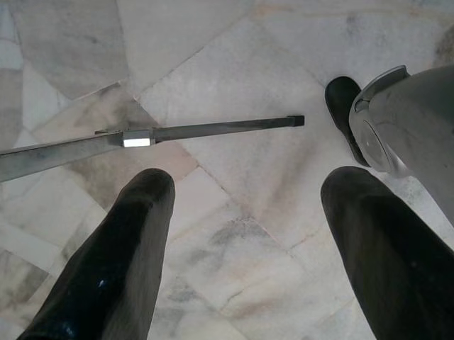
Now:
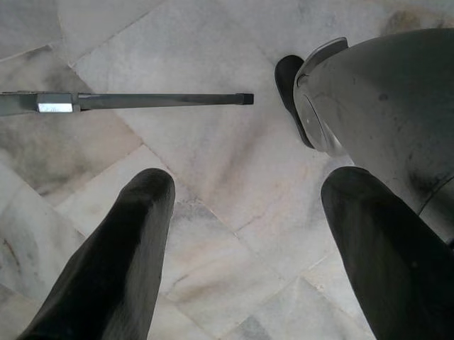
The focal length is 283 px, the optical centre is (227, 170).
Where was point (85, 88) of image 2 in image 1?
[147, 118]
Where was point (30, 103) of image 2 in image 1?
[117, 140]
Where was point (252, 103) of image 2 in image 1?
[303, 124]
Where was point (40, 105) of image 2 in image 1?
[125, 141]
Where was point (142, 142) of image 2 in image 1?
[198, 164]
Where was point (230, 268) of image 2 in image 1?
[284, 286]
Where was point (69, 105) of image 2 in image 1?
[148, 139]
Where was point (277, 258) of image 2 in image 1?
[332, 278]
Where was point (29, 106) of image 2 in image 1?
[116, 142]
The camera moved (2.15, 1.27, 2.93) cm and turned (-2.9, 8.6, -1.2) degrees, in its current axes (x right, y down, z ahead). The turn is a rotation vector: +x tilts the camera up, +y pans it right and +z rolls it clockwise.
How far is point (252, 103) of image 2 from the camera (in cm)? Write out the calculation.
Same point in image 1: (303, 124)
Lens distortion: small
With the camera's turn undone = (303, 124) rotated by (2.9, -8.6, 1.2) degrees = (260, 112)
Parallax in y = 112 - 103 = 9 px, too small to triangulate
Estimated depth ~ 57.7 cm
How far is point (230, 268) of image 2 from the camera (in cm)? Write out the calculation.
Same point in image 1: (284, 286)
Lens distortion: small
With the camera's turn undone = (284, 286) rotated by (2.9, -8.6, 1.2) degrees = (238, 268)
Parallax in x = 238 - 230 = 8 px, too small to triangulate
Estimated depth ~ 68.8 cm
